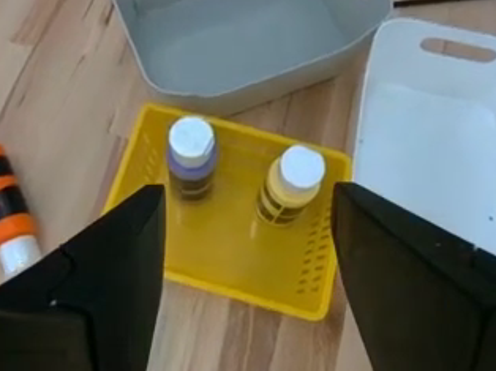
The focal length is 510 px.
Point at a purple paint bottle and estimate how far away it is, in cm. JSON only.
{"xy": [191, 155], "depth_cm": 30.7}
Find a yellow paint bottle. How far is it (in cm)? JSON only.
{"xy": [293, 183], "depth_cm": 30.1}
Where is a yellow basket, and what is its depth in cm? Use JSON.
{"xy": [264, 264], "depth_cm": 37.7}
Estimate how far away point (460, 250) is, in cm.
7.4
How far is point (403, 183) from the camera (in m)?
0.405
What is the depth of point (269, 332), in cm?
36.1
